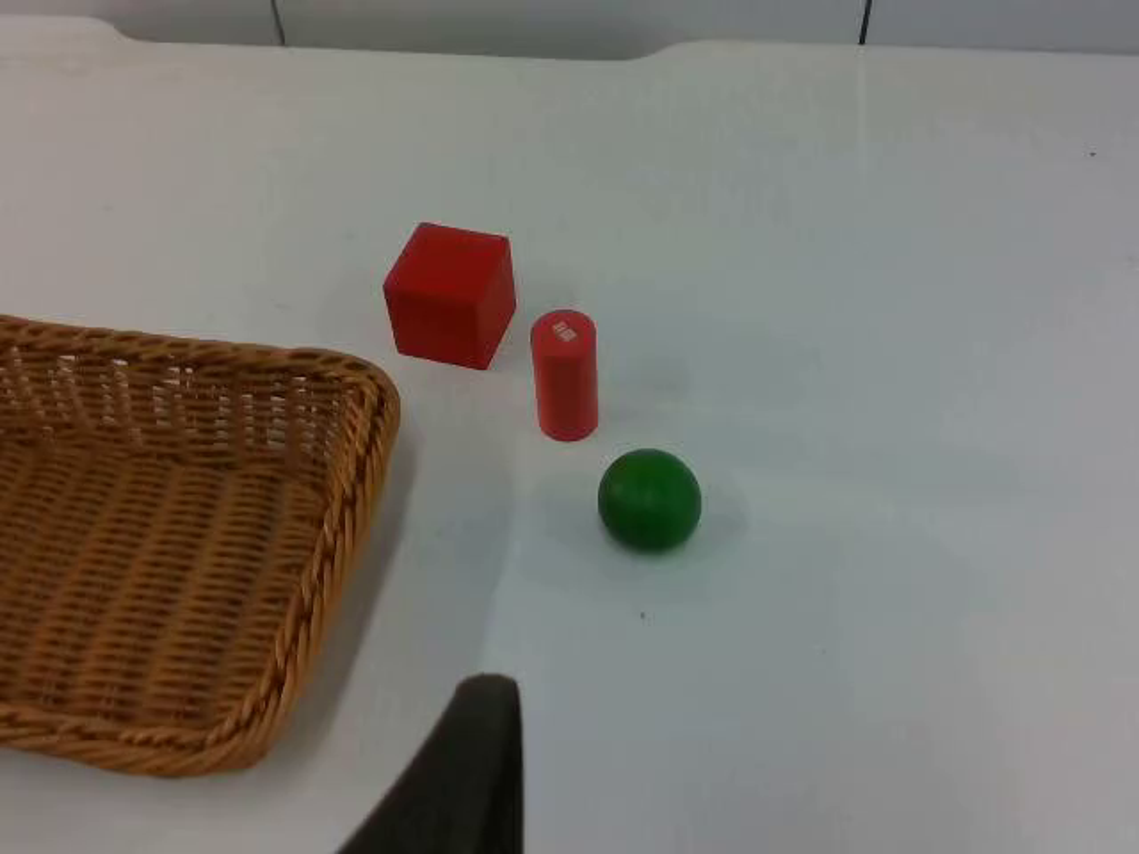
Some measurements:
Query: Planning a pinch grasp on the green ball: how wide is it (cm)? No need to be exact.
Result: 4 centimeters.
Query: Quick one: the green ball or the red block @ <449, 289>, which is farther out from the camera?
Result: The red block.
